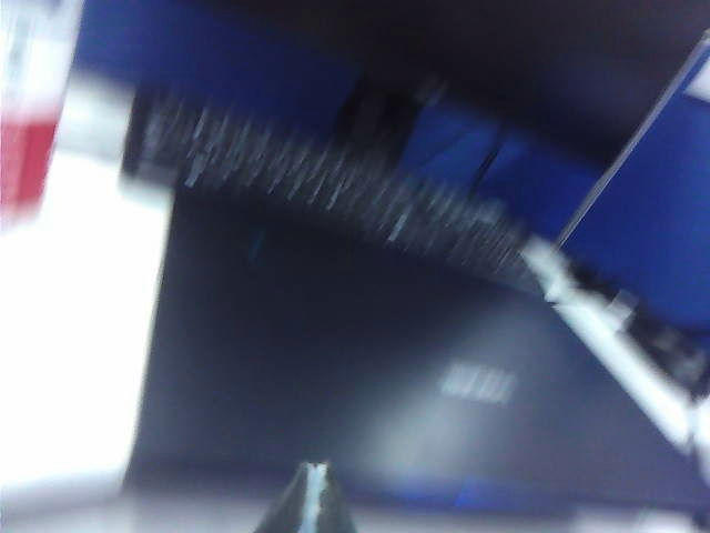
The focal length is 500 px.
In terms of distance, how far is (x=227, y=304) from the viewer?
273mm

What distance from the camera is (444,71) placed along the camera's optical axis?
510 millimetres

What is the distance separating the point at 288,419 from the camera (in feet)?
0.732

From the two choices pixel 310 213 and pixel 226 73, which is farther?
pixel 226 73

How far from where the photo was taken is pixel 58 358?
0.678 ft

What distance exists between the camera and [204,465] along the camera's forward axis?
7.34 inches

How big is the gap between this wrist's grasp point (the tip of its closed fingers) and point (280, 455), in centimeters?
11.9

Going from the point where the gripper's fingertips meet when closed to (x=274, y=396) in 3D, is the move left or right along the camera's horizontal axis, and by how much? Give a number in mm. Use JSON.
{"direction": "left", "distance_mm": 32}

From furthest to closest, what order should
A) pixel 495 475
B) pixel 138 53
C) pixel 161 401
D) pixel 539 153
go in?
pixel 539 153 → pixel 138 53 → pixel 495 475 → pixel 161 401

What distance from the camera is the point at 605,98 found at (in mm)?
594

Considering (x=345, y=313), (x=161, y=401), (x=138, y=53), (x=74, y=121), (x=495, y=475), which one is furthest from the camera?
(x=138, y=53)

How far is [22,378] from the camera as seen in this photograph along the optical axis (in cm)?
19.2

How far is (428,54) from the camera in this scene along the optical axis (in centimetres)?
49.4

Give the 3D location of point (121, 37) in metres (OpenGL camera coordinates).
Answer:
(-0.253, 0.240, -0.527)

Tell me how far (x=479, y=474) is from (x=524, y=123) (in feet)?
1.460

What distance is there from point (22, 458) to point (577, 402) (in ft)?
1.064

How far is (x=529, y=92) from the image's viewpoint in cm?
55.7

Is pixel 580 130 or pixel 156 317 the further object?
pixel 580 130

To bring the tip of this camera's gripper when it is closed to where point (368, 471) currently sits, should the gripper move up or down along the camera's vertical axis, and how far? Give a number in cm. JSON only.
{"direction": "down", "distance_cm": 5.0}

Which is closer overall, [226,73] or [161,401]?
[161,401]

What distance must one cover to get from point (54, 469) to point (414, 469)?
0.143m

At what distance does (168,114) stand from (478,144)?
1.490 ft

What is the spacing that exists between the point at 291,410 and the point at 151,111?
1.057ft

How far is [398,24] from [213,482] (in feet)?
1.383

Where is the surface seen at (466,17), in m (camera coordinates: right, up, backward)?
(0.097, 0.239, -0.483)

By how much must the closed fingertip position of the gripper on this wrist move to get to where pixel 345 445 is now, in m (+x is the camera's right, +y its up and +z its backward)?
(0.001, -0.041, -0.130)

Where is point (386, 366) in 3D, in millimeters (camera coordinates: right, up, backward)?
(13, -57, -289)
